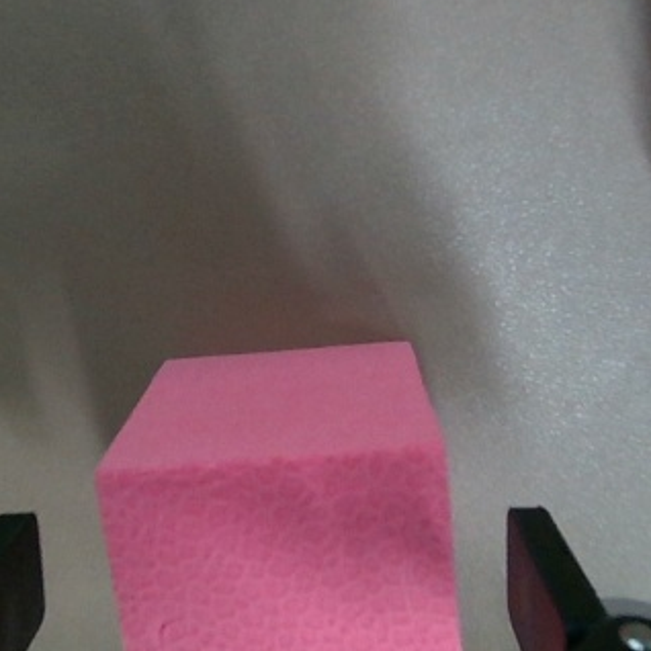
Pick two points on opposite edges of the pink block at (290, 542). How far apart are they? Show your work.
Physical span: about 5.7 cm
Endpoints: (109, 557), (451, 529)
Span in pixels = sqrt((451 - 109)^2 + (557 - 529)^2) = 343 px
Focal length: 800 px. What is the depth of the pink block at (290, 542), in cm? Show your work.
Distance = focal length * physical span / span in pixels = 800 * 5.7 / 343 = 13.3 cm
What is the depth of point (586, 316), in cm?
18.4
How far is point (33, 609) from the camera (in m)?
0.146
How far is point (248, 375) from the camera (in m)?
0.169
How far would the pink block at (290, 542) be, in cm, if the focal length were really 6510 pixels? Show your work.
Distance = focal length * physical span / span in pixels = 6510 * 5.7 / 343 = 108.2 cm
